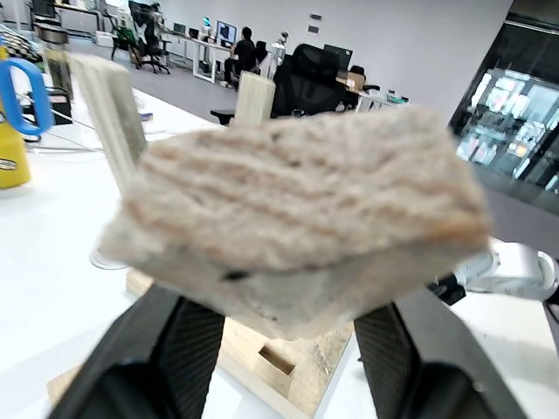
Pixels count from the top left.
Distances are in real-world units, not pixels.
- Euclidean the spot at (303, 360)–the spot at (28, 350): 10 in.
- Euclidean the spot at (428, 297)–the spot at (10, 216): 20 in.
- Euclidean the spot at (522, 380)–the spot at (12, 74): 31 in.
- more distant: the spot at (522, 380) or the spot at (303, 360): The spot at (522, 380).
